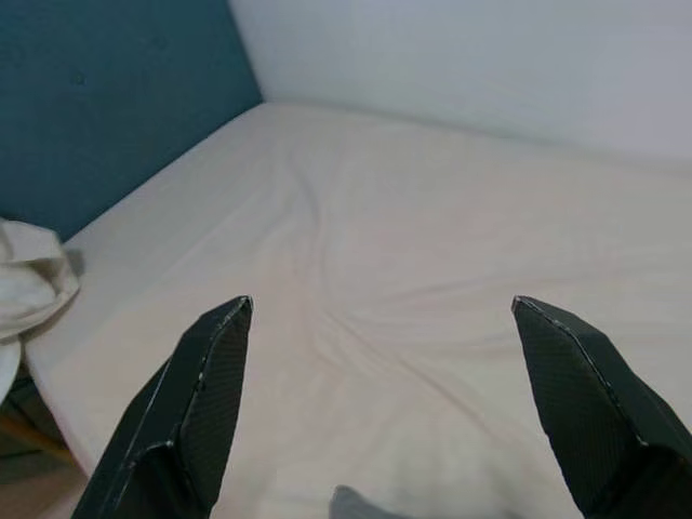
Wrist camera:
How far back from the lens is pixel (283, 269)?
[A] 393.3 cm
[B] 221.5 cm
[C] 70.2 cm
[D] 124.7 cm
C
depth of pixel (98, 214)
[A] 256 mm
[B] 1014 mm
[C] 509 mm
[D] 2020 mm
B
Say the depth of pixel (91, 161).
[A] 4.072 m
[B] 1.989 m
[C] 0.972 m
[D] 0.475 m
C
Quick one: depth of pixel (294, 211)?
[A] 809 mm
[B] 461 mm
A
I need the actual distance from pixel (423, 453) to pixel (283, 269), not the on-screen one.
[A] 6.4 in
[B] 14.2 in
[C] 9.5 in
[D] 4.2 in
B
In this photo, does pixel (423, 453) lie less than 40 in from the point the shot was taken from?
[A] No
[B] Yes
B
